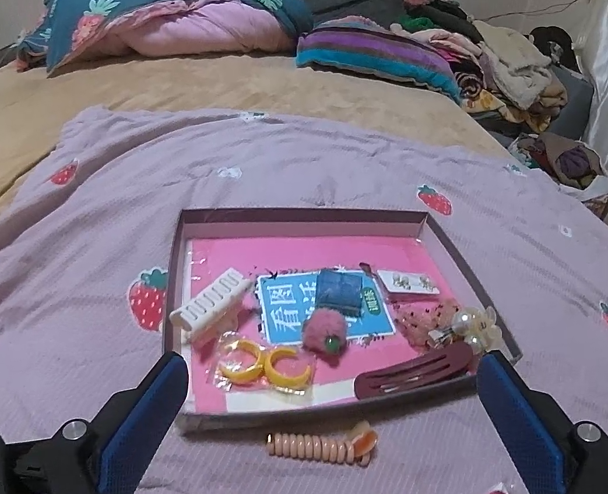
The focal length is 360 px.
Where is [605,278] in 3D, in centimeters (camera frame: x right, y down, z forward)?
(50.2, 4.8, 44.4)

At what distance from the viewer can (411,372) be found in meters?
0.283

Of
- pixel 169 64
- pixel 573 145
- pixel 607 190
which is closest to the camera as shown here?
pixel 169 64

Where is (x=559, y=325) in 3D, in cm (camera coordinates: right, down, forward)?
(31.8, 9.7, 35.8)

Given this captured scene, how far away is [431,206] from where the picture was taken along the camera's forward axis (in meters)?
0.517

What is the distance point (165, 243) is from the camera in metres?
0.369

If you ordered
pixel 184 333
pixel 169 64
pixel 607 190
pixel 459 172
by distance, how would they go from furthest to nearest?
pixel 607 190 > pixel 169 64 > pixel 459 172 > pixel 184 333

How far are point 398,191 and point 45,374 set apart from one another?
0.509 m

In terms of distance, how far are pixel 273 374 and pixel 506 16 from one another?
8.400 feet

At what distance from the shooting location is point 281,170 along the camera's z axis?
20.50 inches

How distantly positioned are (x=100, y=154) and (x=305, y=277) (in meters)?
0.366

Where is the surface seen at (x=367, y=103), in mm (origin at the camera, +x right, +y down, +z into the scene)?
(163, -380, 889)

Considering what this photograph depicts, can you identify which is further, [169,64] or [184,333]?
[169,64]

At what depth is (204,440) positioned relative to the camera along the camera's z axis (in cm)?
22.5

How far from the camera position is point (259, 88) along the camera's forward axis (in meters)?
0.853

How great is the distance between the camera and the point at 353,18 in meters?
1.340

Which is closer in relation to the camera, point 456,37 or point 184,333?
point 184,333

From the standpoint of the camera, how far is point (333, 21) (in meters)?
1.265

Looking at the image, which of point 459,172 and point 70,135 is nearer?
point 70,135

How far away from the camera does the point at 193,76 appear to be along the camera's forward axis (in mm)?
910

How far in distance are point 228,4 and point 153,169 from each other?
3.186 ft

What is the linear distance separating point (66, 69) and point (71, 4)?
0.805 feet

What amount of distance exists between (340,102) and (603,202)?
1303 millimetres
